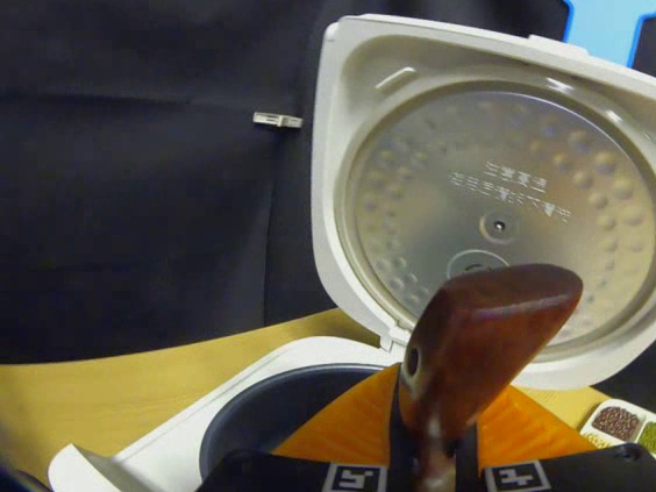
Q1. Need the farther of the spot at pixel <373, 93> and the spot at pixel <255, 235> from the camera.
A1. the spot at pixel <255, 235>

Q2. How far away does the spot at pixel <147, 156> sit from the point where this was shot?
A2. 29.4 in

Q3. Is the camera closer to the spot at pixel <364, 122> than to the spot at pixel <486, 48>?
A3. no

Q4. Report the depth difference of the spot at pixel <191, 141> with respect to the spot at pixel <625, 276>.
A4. 25.1 in

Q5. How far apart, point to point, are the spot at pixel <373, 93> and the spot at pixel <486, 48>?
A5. 2.7 in

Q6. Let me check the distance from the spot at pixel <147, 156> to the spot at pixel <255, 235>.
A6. 13.4 in

